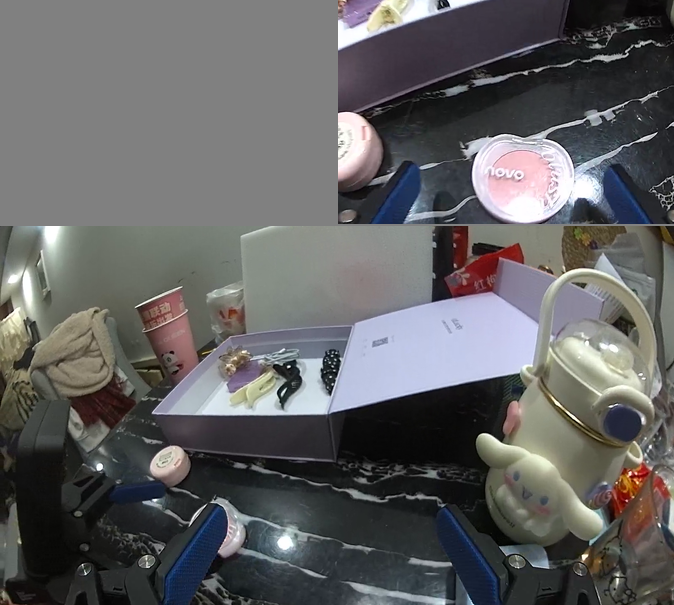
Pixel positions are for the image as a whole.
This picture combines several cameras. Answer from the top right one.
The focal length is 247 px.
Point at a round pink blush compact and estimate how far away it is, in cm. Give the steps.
Pixel: (523, 180)
Opposite edges: (471, 175), (572, 188)
Size in pixels = sqrt((572 - 471)^2 + (188 - 175)^2) = 102 px
True size: about 5.4 cm
Distance = focal length * true size / size in pixels = 247 * 5.4 / 102 = 13.1 cm
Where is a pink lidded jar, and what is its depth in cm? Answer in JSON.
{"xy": [345, 155], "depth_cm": 11.4}
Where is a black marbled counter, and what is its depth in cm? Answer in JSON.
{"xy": [591, 81], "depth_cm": 18.2}
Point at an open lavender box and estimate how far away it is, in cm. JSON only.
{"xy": [414, 69], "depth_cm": 16.0}
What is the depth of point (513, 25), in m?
0.174
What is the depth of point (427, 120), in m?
0.157
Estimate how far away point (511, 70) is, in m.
0.186
